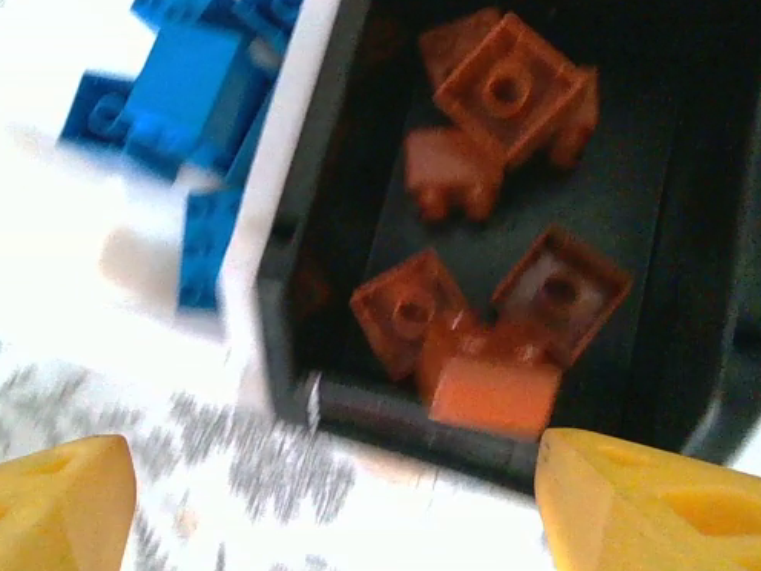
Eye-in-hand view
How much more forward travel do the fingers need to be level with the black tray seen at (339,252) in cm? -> 10
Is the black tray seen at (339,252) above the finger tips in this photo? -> yes
